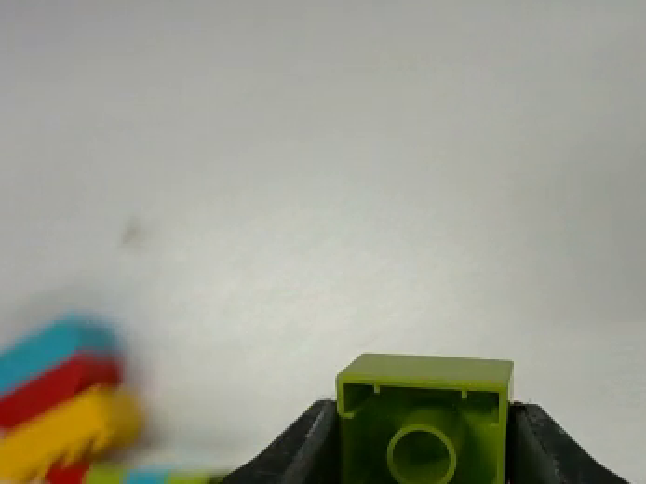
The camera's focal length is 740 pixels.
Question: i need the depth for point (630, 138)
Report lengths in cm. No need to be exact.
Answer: Point (630, 138) sits about 31 centimetres away.

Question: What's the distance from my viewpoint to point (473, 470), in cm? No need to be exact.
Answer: About 13 centimetres from the camera.

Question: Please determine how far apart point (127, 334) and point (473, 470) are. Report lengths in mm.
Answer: Best guess: 267 millimetres.

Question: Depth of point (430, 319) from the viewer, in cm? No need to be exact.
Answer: I'd estimate 32 centimetres.

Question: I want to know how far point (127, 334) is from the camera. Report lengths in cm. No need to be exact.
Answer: 37 centimetres, roughly.

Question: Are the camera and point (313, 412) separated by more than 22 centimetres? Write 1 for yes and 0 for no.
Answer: 0

